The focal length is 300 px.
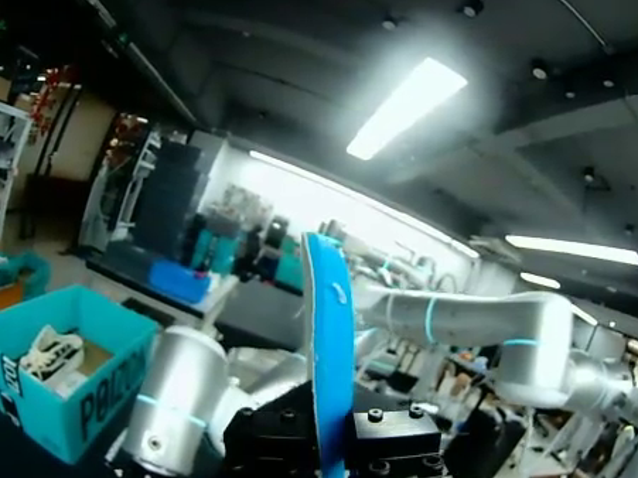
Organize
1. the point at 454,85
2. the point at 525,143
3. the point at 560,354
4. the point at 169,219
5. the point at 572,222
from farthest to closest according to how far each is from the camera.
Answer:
the point at 572,222 → the point at 525,143 → the point at 169,219 → the point at 454,85 → the point at 560,354

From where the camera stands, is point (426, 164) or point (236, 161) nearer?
point (426, 164)

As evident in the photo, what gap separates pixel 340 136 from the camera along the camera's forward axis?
4.148 m

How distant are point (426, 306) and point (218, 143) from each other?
4666mm

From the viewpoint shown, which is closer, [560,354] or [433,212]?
[560,354]

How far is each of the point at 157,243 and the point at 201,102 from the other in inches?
121.90

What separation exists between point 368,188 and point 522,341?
14.392 feet

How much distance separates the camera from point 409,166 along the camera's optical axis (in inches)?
148.86

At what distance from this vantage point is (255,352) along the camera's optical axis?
1.304 m

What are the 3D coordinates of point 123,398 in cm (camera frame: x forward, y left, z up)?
(49.2, 44.4, -33.6)

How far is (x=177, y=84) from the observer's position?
343.7 centimetres

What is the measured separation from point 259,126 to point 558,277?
6.149 metres

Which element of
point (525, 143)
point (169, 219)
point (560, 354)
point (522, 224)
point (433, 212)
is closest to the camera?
point (560, 354)

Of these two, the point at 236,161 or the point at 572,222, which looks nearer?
the point at 572,222

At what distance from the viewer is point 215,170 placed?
4.527 meters

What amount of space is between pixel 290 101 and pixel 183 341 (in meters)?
3.926

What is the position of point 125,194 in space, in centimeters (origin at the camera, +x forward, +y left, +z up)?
(328.8, 251.4, 65.6)

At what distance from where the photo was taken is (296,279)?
3170 mm

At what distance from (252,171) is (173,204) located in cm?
291.1

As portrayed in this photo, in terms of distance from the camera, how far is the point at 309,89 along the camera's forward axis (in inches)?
128.82

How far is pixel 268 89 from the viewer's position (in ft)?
11.915

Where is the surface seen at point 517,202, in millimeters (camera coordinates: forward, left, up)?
(3376, -2635, 566)

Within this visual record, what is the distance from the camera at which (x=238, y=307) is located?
165.9 cm
